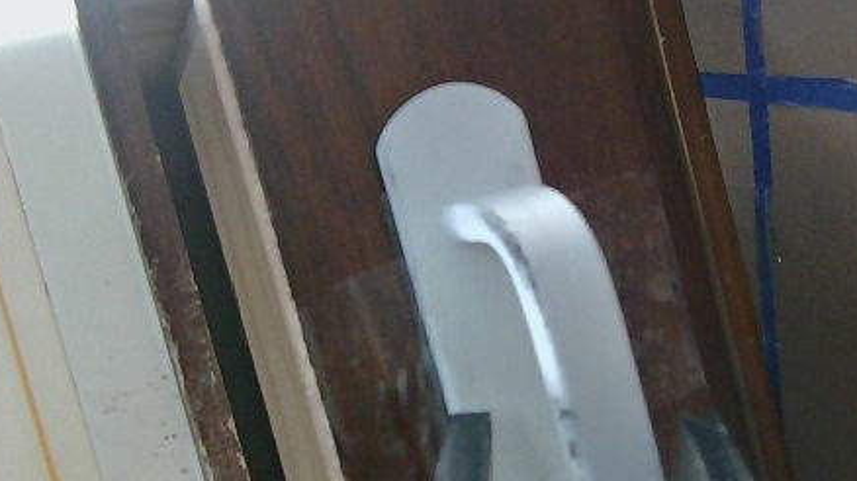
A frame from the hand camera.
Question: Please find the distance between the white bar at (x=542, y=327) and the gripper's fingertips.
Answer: 3 cm

